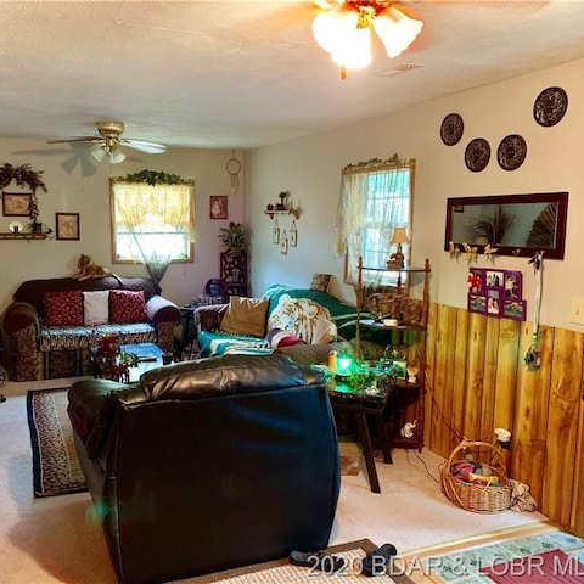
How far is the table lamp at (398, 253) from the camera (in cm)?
399.2
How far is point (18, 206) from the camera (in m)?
6.258
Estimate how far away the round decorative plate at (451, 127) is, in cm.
372.9
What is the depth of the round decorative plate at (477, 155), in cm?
353.9
